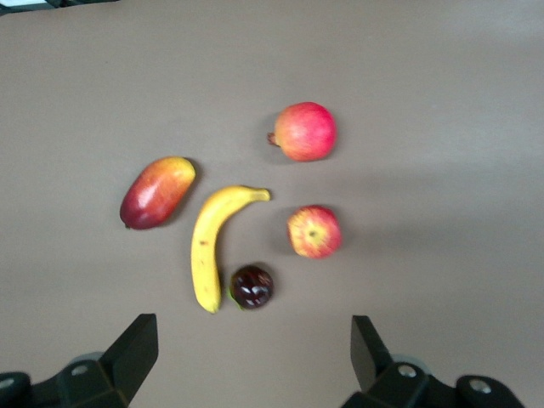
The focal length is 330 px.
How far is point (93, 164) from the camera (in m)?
0.48
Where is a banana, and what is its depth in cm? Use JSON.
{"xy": [229, 199], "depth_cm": 44.7}
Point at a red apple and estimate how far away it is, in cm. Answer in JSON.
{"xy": [314, 233], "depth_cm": 41.1}
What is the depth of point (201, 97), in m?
0.47
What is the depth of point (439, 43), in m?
0.44
